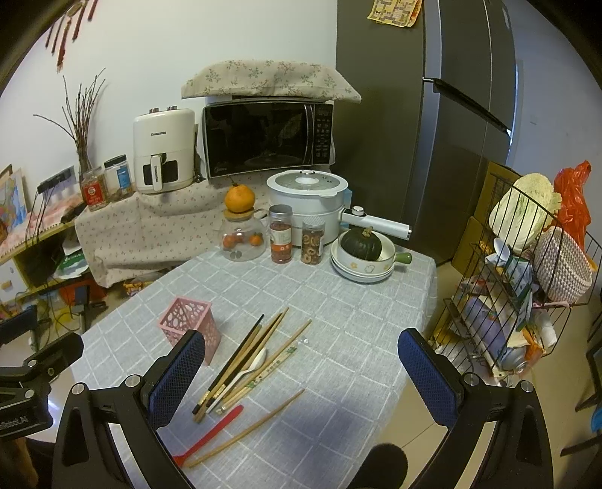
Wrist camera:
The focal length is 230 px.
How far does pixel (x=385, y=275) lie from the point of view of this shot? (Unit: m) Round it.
Its depth is about 0.54 m.
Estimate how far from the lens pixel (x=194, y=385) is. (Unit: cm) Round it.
Around 33 cm.
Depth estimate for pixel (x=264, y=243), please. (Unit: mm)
That's 650 mm.
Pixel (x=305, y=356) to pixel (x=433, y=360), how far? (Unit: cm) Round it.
approx 35 cm
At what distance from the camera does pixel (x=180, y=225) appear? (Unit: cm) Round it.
Around 74 cm.
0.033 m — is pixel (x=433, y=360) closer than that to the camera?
nope
